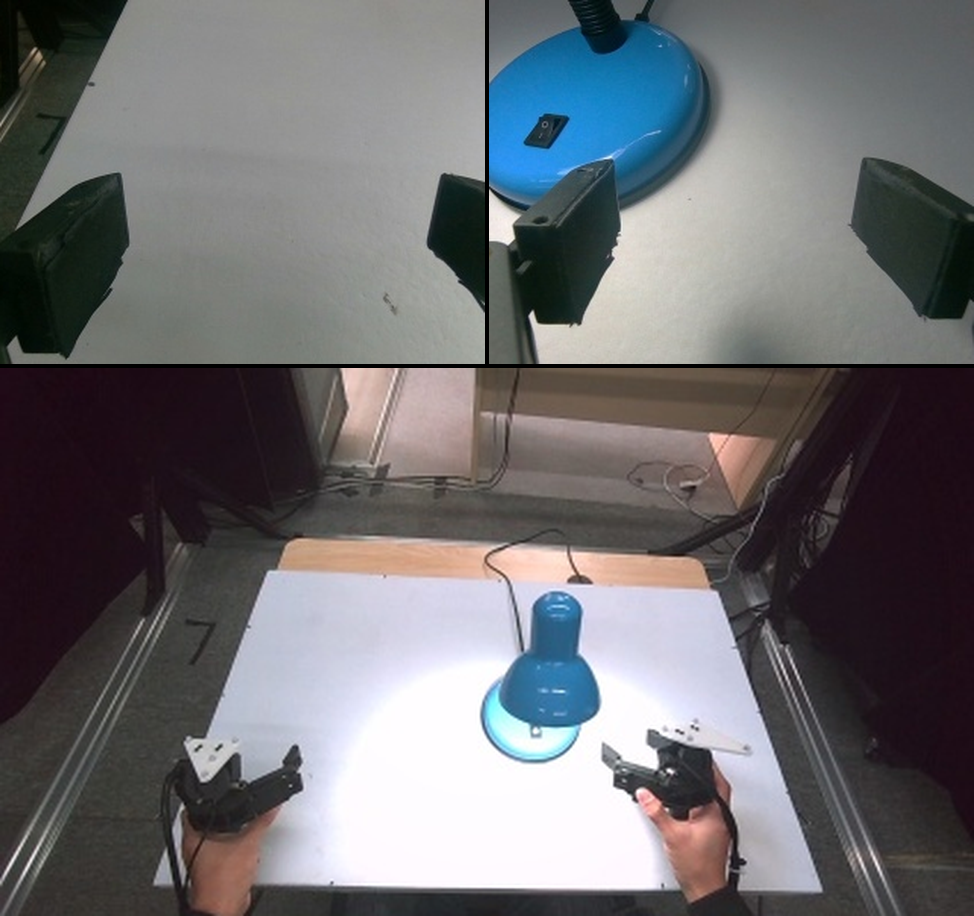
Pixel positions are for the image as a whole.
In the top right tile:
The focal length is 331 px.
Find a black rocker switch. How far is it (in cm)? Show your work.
Pixel: (547, 130)
Edges: (536, 146), (557, 114)
Span in pixels = √((557 - 536)² + (146 - 114)²) = 38 px
Actual span ≈ 2.0 cm
Depth = focal length · actual span / span in pixels = 331 · 2.0 / 38 = 17.4 cm
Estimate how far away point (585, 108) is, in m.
0.174
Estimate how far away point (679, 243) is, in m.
0.152
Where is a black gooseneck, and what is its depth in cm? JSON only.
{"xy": [595, 23], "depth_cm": 18.5}
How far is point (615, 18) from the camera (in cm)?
19.0
